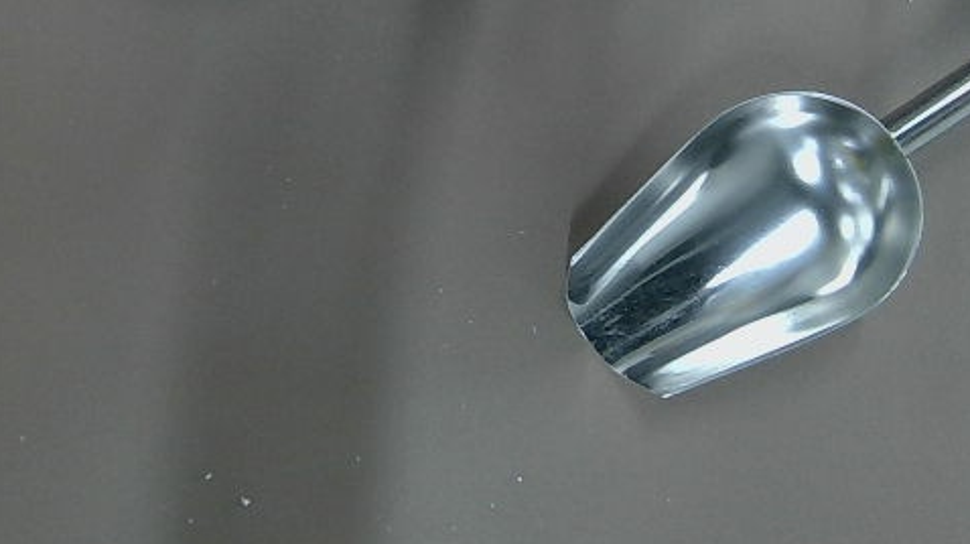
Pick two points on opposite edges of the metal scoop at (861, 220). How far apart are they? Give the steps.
Actual size ≈ 8.6 cm
Opposite edges: (807, 92), (892, 292)
Apparent size = √((892 − 807)² + (292 − 92)²) = 217 px
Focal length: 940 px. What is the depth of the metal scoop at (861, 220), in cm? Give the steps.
Distance = focal length × actual size ÷ apparent size = 940 × 8.6 ÷ 217 = 37.3 cm
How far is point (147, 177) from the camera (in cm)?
41.2
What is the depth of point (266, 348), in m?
0.407
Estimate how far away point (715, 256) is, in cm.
38.9
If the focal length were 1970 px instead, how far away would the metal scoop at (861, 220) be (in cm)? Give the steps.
Distance = focal length × actual size ÷ apparent size = 1970 × 8.6 ÷ 217 = 78.1 cm
